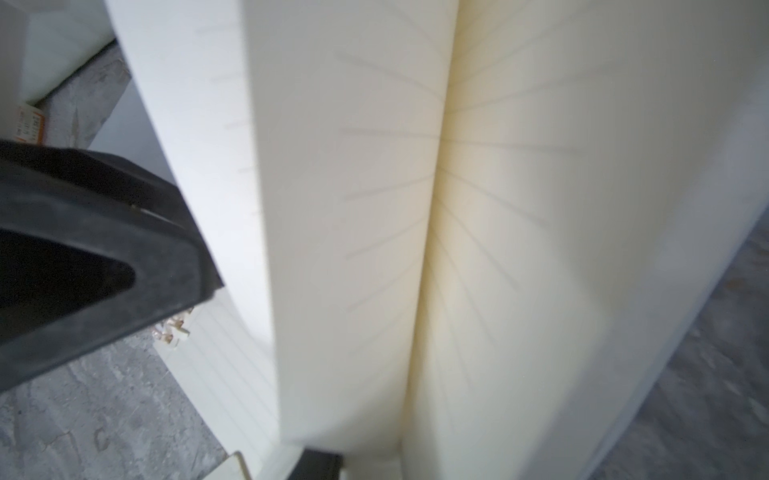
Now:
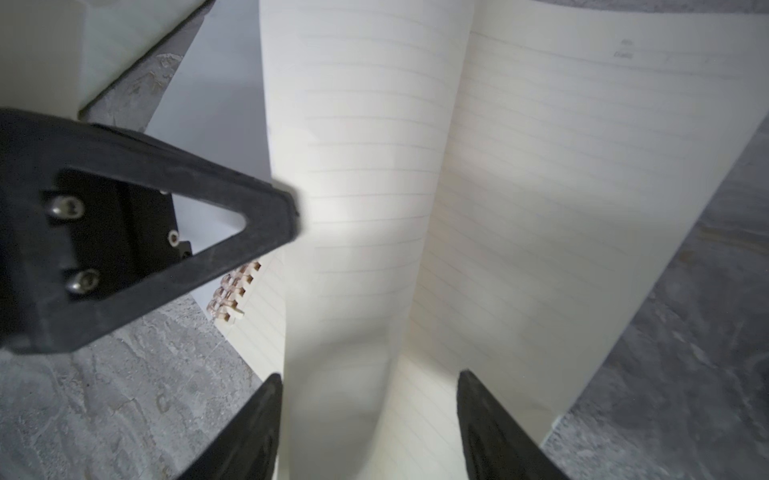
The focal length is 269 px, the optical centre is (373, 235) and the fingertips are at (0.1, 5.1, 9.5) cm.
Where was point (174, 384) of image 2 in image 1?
[116, 417]
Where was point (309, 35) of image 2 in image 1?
out of view
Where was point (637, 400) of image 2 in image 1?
[680, 469]
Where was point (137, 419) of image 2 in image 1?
[71, 457]
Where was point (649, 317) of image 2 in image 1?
[692, 360]
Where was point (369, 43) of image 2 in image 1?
out of view
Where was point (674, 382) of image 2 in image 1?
[729, 448]
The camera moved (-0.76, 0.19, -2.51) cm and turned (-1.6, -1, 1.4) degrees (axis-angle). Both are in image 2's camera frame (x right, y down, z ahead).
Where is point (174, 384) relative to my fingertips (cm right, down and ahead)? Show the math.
Match in image 1: (116, 417)
Lens distortion: small
Without the rotation = (116, 417) rotated by (1.6, 1, -1.4) degrees = (134, 409)
Parallax in x = 134 - 174 = -40 px
Pixels from centre = 134 - 373 = -239 px
Depth = (focal length * move right - pixels from centre * move ahead) / parallax = (269 * (-0.76) - (-239) * (-2.51)) / (-40) = (-204.44 - 599.89) / (-40) = -804.33 / (-40) = 20.1 cm
Right of the camera: about -14.9 cm
Down from the camera: about 10.4 cm
Offset = (right, down, depth) - fingertips = (-14.9, 10.4, 20.1) - (0.1, 5.1, 9.5) = (-15.0, 5.3, 10.6) cm
Would closing now pinch that exact spot? no
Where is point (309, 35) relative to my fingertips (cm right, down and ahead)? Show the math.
Match in image 1: out of view, so can't triangulate
Depth by eye: about 8.0 cm
Right of the camera: about -1.9 cm
Down from the camera: about -5.6 cm
Offset = (right, down, depth) - fingertips = (-1.9, -5.6, 8.0) - (0.1, 5.1, 9.5) = (-2.0, -10.7, -1.5) cm
Would closing now pinch that exact spot? no
